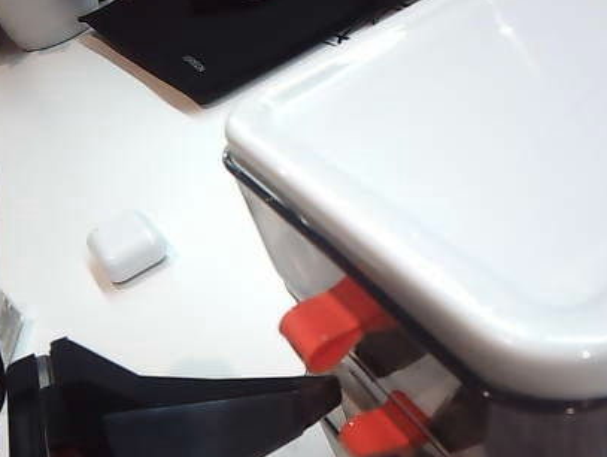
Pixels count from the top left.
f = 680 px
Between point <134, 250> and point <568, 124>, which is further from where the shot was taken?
Point <134, 250>.
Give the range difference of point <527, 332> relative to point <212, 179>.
-15.4 inches.
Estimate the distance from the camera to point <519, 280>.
4.4 inches.
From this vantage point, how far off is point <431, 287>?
4.6 inches.
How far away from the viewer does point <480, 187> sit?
5.3 inches.
